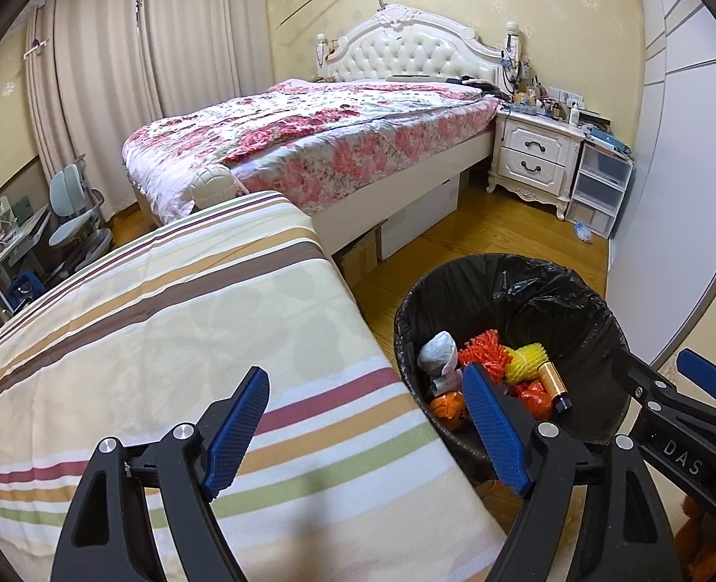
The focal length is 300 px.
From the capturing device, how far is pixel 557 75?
1.19 meters

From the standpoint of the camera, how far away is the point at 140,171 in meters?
0.82

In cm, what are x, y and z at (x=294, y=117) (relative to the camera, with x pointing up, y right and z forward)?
(49.7, -18.3, 73.4)

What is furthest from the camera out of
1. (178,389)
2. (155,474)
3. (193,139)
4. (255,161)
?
(193,139)

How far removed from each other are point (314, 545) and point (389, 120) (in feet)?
3.30

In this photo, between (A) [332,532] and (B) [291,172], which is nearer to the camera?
(A) [332,532]

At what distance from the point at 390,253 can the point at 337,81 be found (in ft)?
6.85

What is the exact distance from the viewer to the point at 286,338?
191mm

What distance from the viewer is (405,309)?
0.29 m

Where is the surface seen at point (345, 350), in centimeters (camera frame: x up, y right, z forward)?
(-3.7, -0.8, 18.3)

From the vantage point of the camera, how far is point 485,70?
1454 millimetres

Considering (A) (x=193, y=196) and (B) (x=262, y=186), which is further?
(B) (x=262, y=186)

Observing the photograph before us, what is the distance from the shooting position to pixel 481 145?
1420 mm

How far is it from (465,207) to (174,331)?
162.6 centimetres

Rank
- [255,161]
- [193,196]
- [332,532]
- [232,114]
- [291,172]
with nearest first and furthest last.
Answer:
[332,532]
[193,196]
[255,161]
[291,172]
[232,114]

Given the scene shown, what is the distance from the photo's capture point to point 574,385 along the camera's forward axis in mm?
274

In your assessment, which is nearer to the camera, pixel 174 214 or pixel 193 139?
pixel 174 214

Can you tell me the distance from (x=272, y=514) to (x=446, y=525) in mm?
84

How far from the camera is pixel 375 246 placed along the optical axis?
3.748 ft

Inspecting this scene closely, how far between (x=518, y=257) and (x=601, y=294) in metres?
1.08

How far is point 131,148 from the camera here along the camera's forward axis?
115.7 centimetres

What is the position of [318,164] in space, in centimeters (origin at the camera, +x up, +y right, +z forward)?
(31.9, -10.2, 69.6)

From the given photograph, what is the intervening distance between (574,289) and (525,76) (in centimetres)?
192.3
